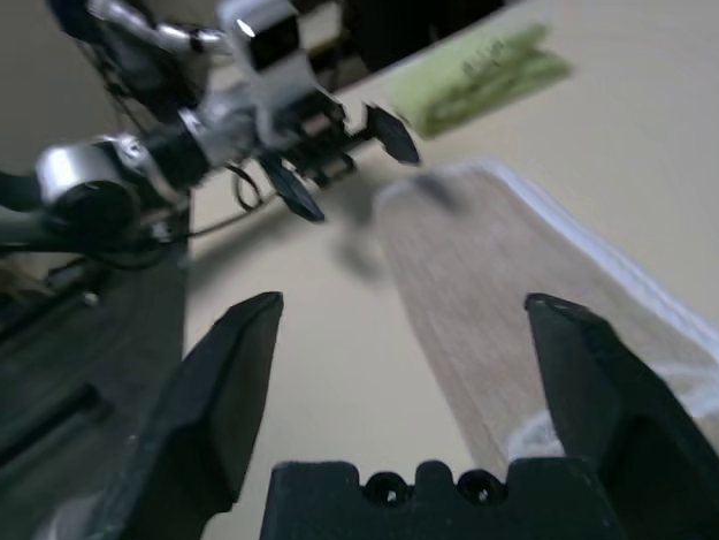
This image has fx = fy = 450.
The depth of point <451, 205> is 35cm.
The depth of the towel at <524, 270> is 27cm.
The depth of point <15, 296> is 172cm.
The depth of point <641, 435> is 8cm.
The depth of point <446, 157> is 41cm.
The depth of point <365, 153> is 47cm.
